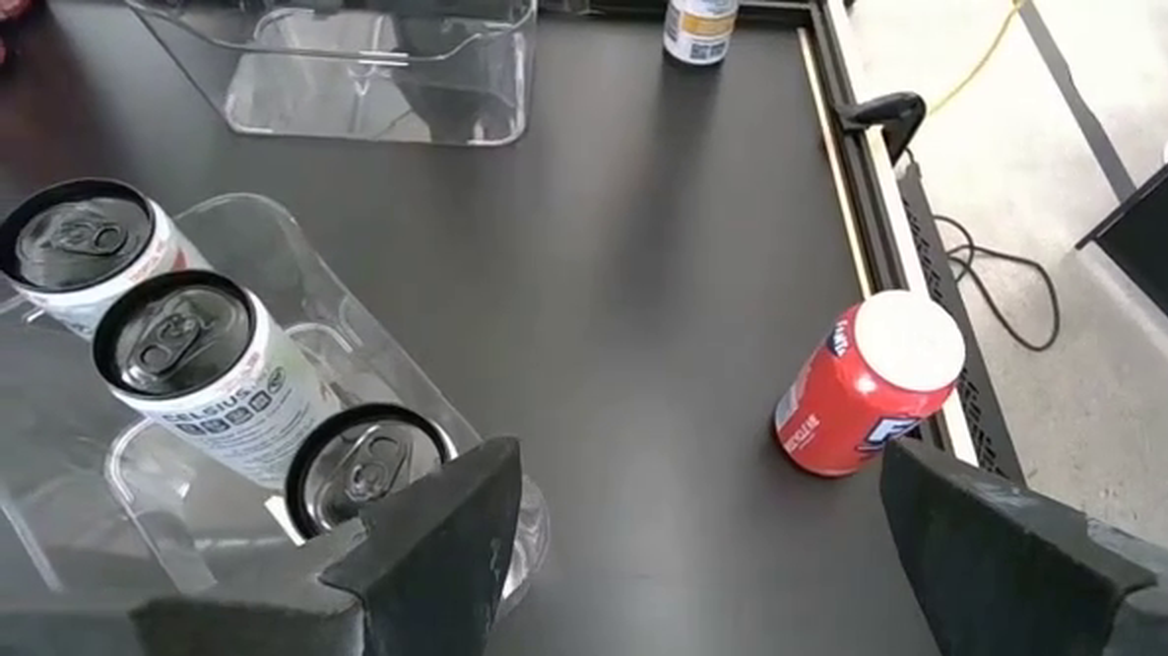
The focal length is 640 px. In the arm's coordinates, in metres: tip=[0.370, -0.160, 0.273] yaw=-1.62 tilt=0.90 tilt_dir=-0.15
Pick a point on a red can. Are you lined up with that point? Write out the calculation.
Red can: pixel (865, 385)
Going straight down, the gripper lands at: (596, 647)
Error right in the image ≈ 0.116 m
Error up in the image ≈ 0.103 m
Image right, in the arm's axes = (cos(yaw), sin(yaw)) = (cos(-1.62), sin(-1.62)) = (-0.049, -0.999)
Image up, in the arm's axes = (-sin(yaw), cos(yaw)) = (0.999, -0.049)
Move = error right × image right + error up × image up = 0.116 × (-0.049, -0.999) + 0.103 × (0.999, -0.049) = (0.097, -0.121) m
Target = tip + move = (0.370, -0.160) + (0.097, -0.121) = (0.467, -0.281) m
Distance to move = √(0.097² + (-0.121)²) = 0.155 m
Lined up (within 0.02 m)? 0.155 ≥ 0.02, so no
